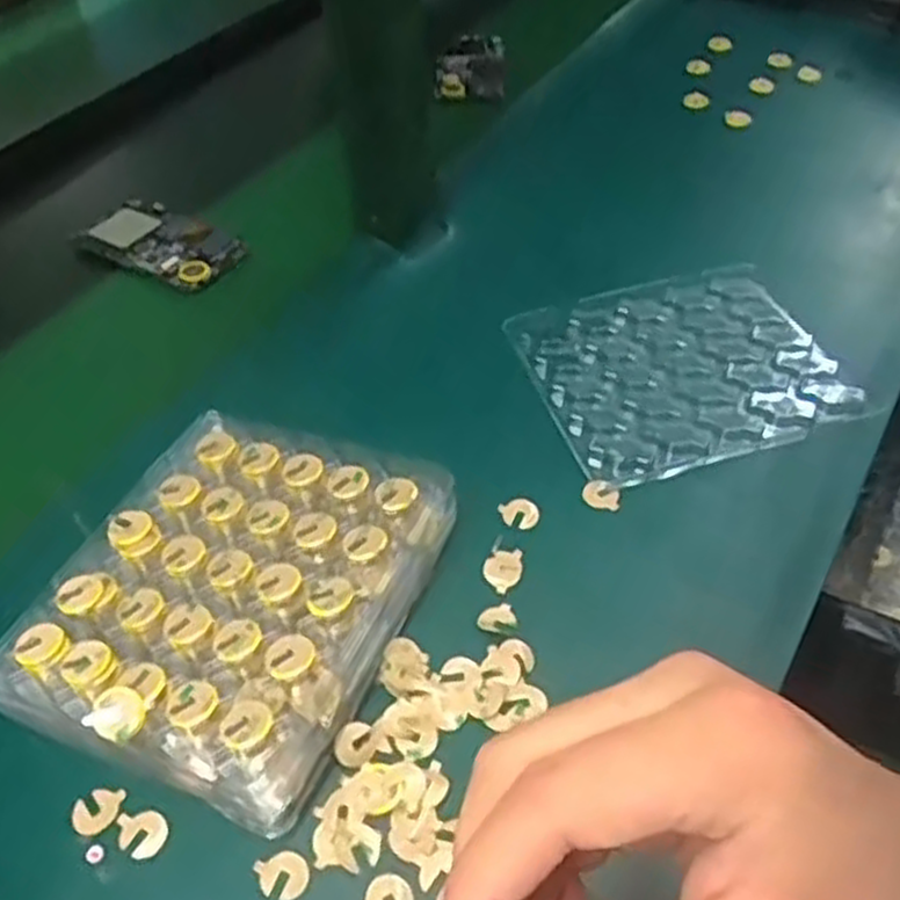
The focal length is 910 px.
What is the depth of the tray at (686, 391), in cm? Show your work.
Edge pixels: (503, 323), (871, 412)
True size ~ 21.7 cm
Size in pixels = sqrt((871 - 503)**2 + (412 - 323)**2) = 379 px
Distance = focal length * true size / size in pixels = 910 * 21.7 / 379 = 52.1 cm
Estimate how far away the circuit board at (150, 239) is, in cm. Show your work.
Edge pixels: (74, 241), (247, 252)
True size ~ 12.4 cm
Size in pixels = sqrt((247 - 74)**2 + (252 - 241)**2) = 173 px
Distance = focal length * true size / size in pixels = 910 * 12.4 / 173 = 65.2 cm
